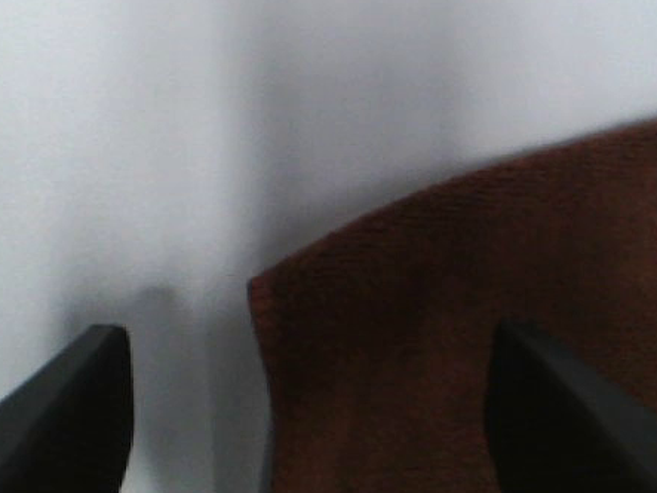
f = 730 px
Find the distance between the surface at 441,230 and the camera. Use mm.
About 153 mm.
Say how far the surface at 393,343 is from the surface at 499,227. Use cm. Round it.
About 3 cm.
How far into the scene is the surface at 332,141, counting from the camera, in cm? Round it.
About 15 cm.
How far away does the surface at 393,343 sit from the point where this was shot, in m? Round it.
About 0.15 m.
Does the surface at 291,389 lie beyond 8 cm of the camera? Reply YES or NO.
YES.
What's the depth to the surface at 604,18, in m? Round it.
About 0.16 m.
